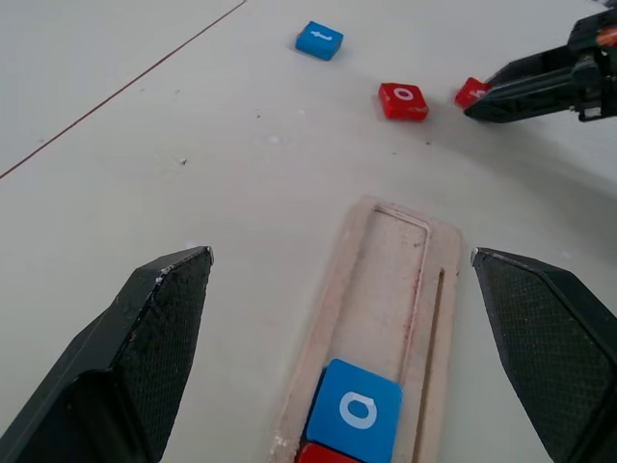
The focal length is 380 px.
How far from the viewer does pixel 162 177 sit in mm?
196

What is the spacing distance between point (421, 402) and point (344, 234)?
8.6cm

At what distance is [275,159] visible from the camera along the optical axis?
0.220 metres

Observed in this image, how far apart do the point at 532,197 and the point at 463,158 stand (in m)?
0.050

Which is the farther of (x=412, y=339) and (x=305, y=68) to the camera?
(x=305, y=68)

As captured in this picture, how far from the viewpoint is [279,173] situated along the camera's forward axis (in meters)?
0.215

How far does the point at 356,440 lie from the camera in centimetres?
13.3

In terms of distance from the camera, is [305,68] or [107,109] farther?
[305,68]

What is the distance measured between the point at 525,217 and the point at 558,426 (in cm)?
19.0

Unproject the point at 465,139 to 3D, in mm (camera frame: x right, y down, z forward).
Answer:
(110, -65, 265)

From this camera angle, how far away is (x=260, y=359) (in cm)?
15.4

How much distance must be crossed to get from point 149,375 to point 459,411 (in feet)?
0.446

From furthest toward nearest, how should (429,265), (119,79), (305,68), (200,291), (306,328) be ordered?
1. (305,68)
2. (119,79)
3. (429,265)
4. (306,328)
5. (200,291)

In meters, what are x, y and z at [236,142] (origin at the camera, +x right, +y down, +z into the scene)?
(-0.042, -0.052, 0.222)

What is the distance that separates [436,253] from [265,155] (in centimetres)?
10.9

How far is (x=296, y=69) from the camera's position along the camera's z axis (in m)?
0.275

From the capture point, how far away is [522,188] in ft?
0.803

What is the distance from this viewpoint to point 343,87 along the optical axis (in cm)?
27.5

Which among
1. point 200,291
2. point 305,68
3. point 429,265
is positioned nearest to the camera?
point 200,291

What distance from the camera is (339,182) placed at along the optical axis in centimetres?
22.0

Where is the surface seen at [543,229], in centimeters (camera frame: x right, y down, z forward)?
(14.1, -0.2, 22.6)

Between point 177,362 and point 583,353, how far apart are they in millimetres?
75

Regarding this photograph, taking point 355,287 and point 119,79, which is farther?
point 119,79
